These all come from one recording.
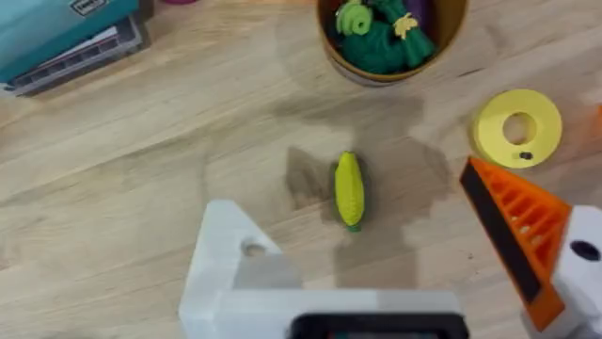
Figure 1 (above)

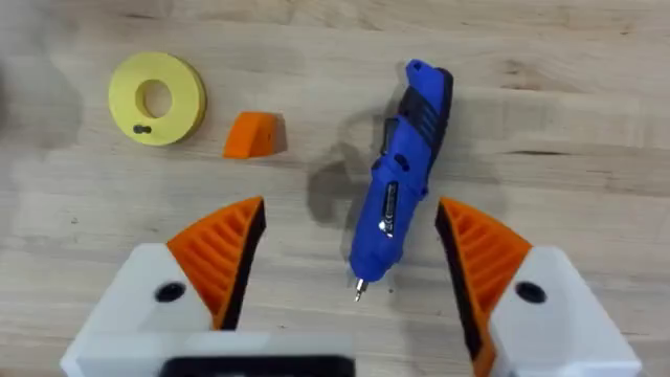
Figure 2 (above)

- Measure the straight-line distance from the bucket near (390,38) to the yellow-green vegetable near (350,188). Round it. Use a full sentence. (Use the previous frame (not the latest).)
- From the bucket near (390,38) to the yellow-green vegetable near (350,188) it is 7 inches.
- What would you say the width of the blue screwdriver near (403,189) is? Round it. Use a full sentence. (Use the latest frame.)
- A grasp on the blue screwdriver near (403,189) requires a jaw opening of about 2 inches.
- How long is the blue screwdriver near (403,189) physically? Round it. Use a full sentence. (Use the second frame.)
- Measured end to end, the blue screwdriver near (403,189) is approximately 9 inches.
